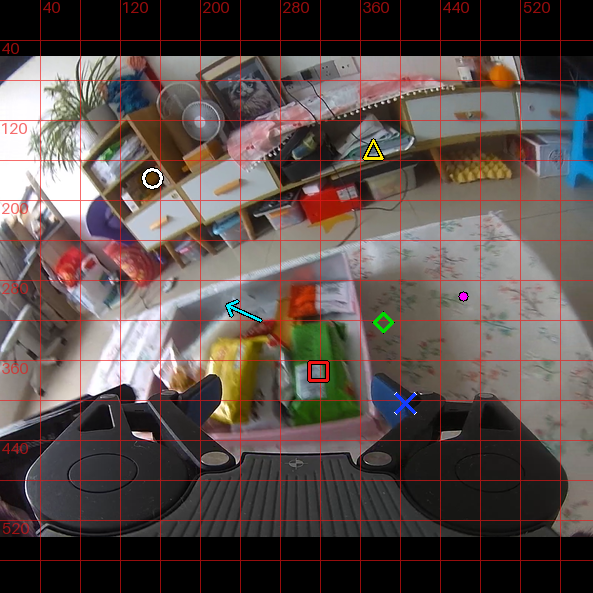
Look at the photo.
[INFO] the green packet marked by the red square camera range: 219 mm.
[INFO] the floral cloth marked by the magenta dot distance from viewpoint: 250 mm.
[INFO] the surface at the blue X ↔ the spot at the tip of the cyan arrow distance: 311 mm.
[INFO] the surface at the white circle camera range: 1083 mm.
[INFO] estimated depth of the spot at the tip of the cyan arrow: 369 mm.
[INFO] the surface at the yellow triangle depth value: 807 mm.
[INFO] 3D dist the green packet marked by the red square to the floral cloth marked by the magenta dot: 170 mm.
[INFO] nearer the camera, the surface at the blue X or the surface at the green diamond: The surface at the blue X.
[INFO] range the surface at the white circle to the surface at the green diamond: 1298 mm.
